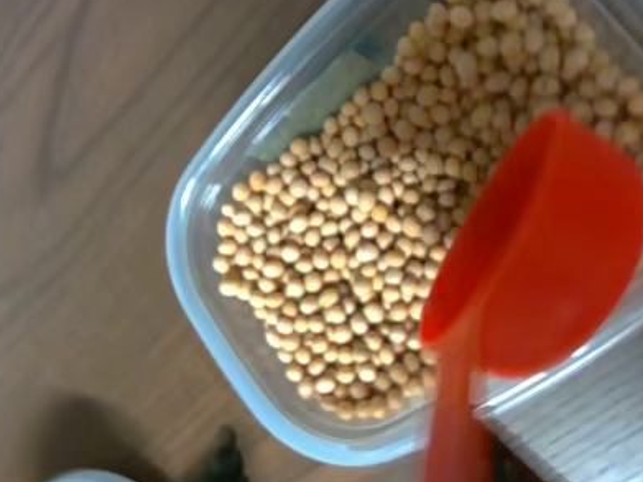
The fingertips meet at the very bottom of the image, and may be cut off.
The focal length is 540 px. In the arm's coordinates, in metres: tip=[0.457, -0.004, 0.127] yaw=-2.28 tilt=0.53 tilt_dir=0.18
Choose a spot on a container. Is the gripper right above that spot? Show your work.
Container: pixel (333, 58)
Spot straight below the gripper: (480, 338)
Error right in the image ≈ -0.033 m
Error up in the image ≈ 0.094 m
Image right, in the arm's axes = (cos(yaw), sin(yaw)) = (cos(-2.28), sin(-2.28)) = (-0.651, -0.759)
Image up, in the arm's axes = (-sin(yaw), cos(yaw)) = (0.759, -0.651)
Move = error right × image right + error up × image up = -0.033 × (-0.651, -0.759) + 0.094 × (0.759, -0.651) = (0.093, -0.036) m
New position = tip + move = (0.457, -0.004) + (0.093, -0.036) = (0.550, -0.040) m
Length of the move = √(0.093² + (-0.036)²) = 0.100 m
Lined up (within 0.02 m)? 0.100 ≥ 0.02, so no
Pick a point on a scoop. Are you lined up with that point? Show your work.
Scoop: pixel (545, 255)
Spot straight below the gripper: (480, 338)
Error right in the image ≈ 0.029 m
Error up in the image ≈ 0.038 m
Image right, in the arm's axes = (cos(yaw), sin(yaw)) = (cos(-2.28), sin(-2.28)) = (-0.651, -0.759)
Image up, in the arm's axes = (-sin(yaw), cos(yaw)) = (0.759, -0.651)
Move = error right × image right + error up × image up = 0.029 × (-0.651, -0.759) + 0.038 × (0.759, -0.651) = (0.010, -0.047) m
New position = tip + move = (0.457, -0.004) + (0.010, -0.047) = (0.467, -0.051) m
Length of the move = √(0.010² + (-0.047)²) = 0.048 m
Lined up (within 0.02 m)? 0.048 ≥ 0.02, so no
